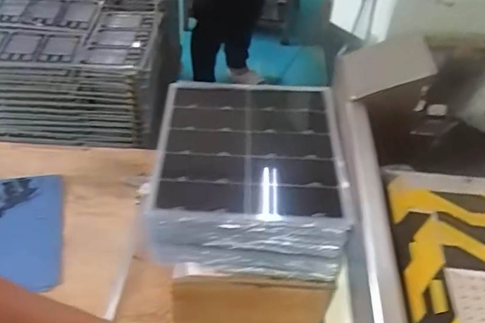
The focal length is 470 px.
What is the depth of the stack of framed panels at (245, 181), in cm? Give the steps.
Edges: (143, 219), (349, 221)
Physical size ≈ 35.0 cm
Size in pixels = sqrt((349 - 143)^2 + (221 - 219)^2) = 206 px
Depth = focal length * physical size / size in pixels = 470 * 35.0 / 206 = 79.9 cm
